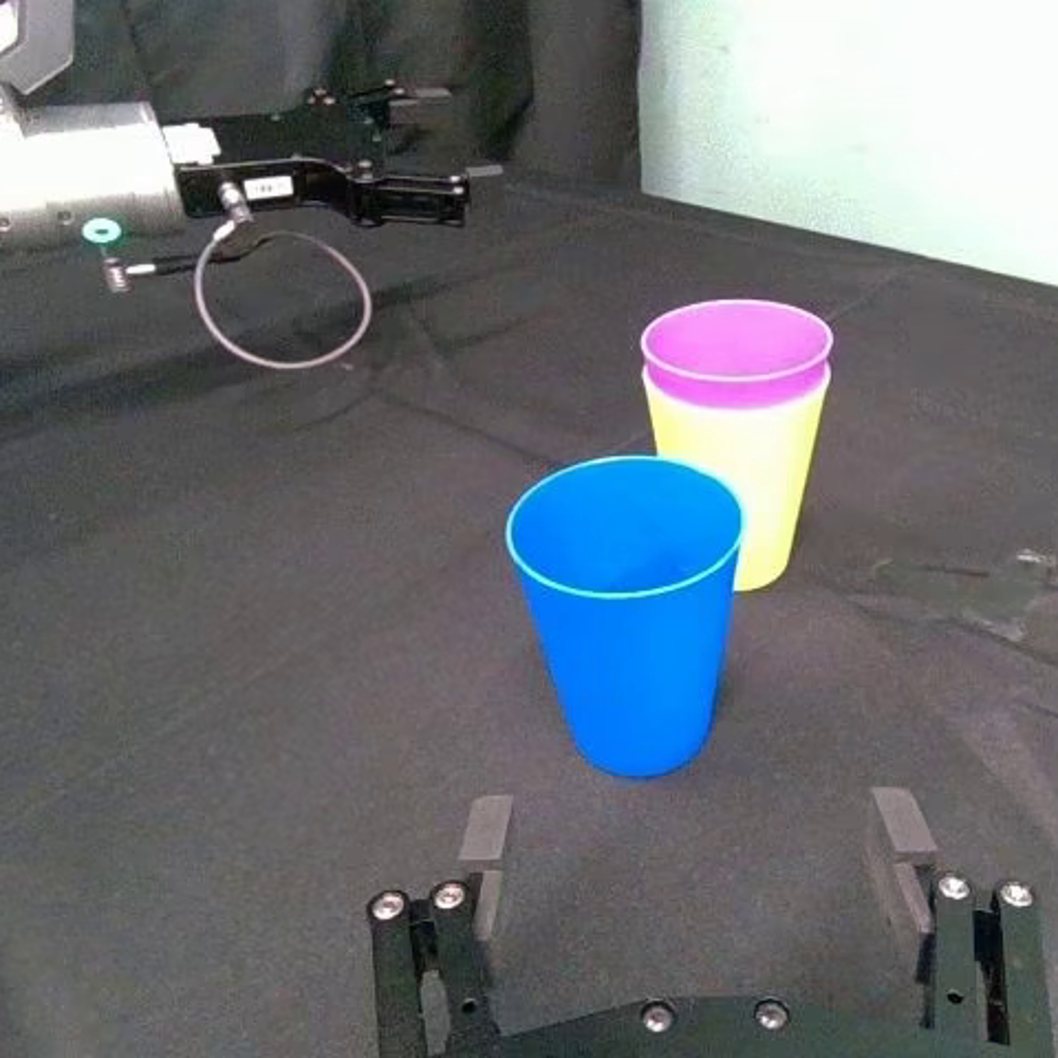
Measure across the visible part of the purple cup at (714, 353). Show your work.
Real size ≈ 6.2 cm
Opposite edges: (642, 353), (827, 353)
Size in the image = 827 - 642 = 185 px
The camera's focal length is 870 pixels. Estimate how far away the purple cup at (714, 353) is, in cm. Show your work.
Distance from the camera = focal length · real size / size in the image = 870 · 6.2 / 185 = 29.2 cm
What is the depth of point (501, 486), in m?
0.395
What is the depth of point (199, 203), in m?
0.395
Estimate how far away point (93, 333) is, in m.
0.559
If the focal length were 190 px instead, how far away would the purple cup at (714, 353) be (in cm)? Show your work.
Distance from the camera = focal length · real size / size in the image = 190 · 6.2 / 185 = 6.4 cm
